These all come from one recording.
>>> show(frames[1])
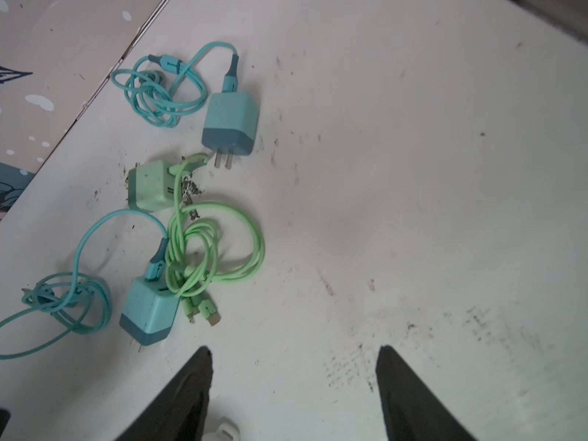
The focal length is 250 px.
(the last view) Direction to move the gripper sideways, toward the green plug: left.
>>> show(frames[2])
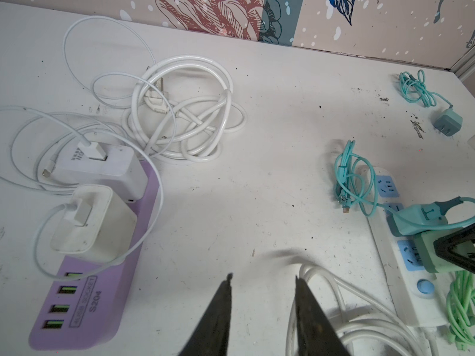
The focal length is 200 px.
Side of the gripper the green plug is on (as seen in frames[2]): right
